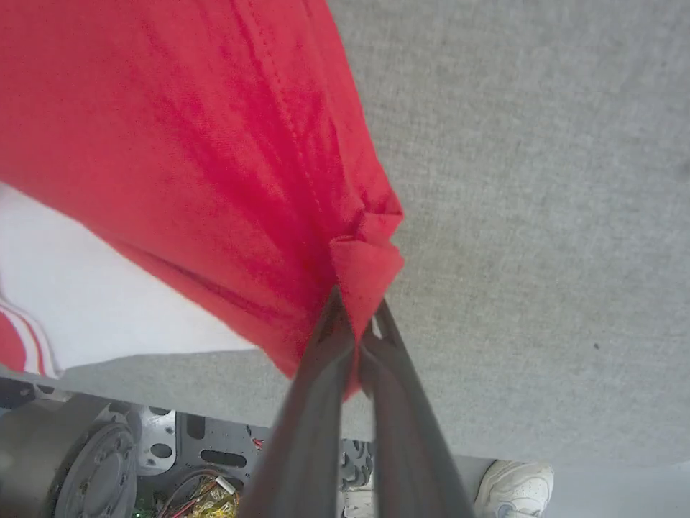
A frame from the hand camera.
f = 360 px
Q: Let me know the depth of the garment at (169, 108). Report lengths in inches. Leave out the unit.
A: 4
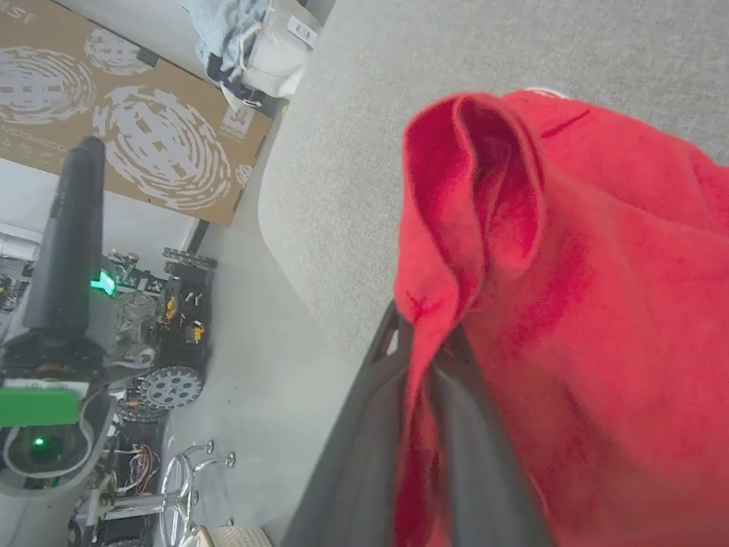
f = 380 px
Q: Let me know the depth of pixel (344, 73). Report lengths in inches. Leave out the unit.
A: 14
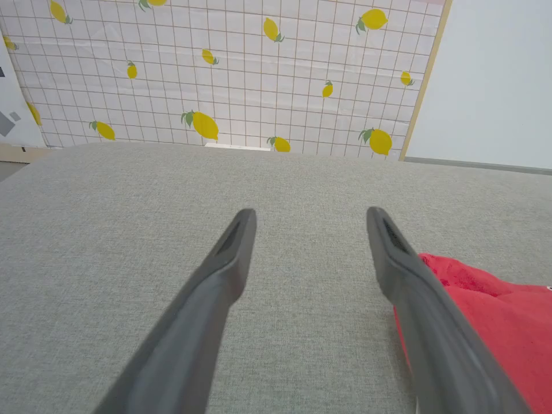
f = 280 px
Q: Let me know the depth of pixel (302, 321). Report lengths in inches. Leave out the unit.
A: 8
